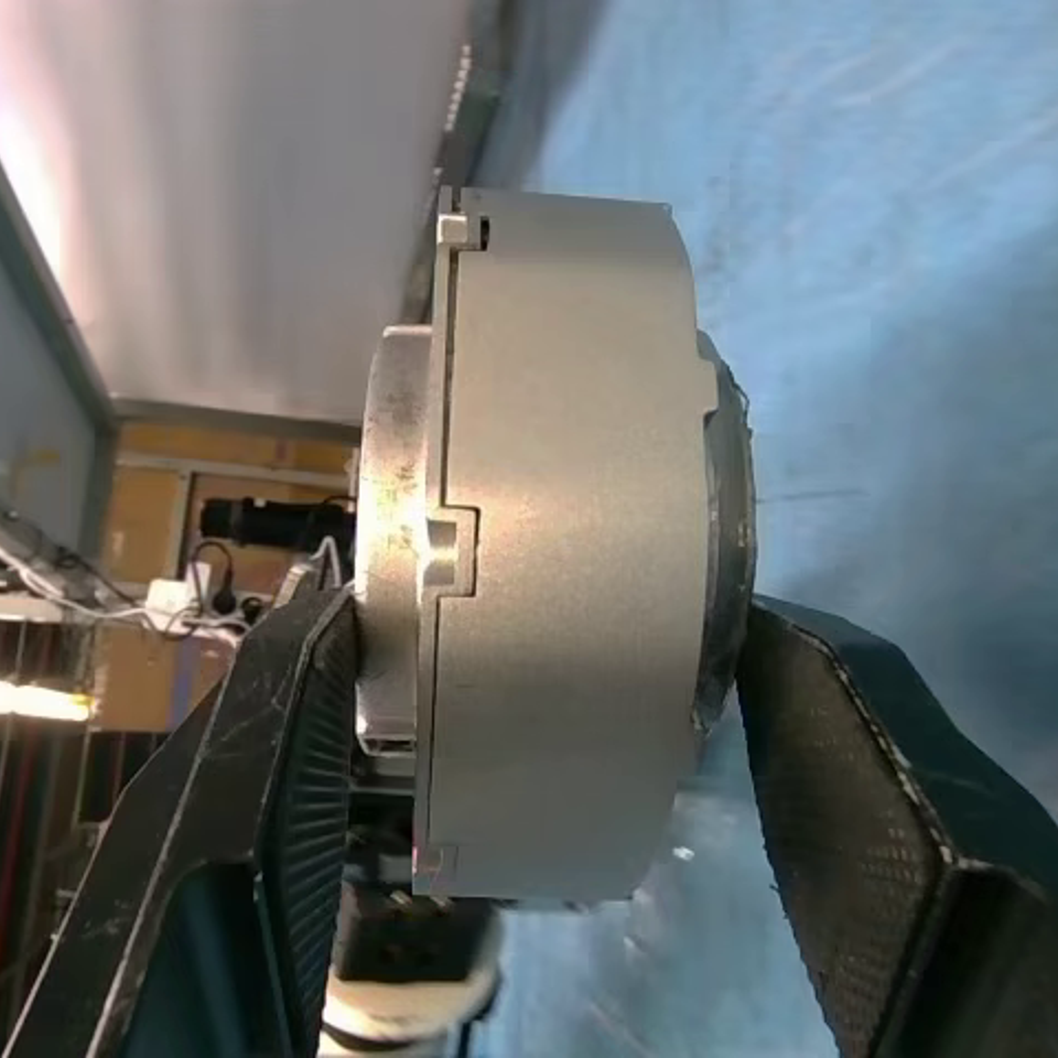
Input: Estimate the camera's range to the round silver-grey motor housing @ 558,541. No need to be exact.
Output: Depth: 0.08 m.
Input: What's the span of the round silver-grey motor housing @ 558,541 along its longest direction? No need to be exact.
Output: My estimate is 0.08 m.
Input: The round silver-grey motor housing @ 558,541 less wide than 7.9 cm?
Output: yes
